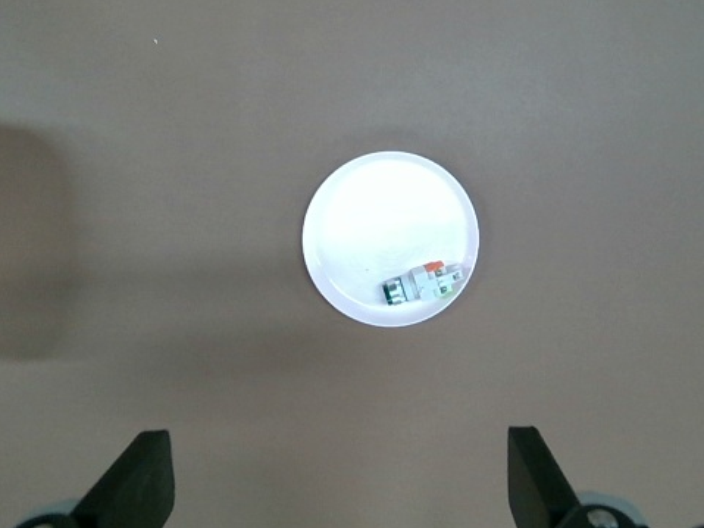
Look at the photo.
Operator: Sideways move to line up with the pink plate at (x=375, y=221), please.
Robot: Right: 1.2 centimeters
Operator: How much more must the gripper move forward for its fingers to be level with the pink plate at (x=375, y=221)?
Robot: 44.3 centimeters
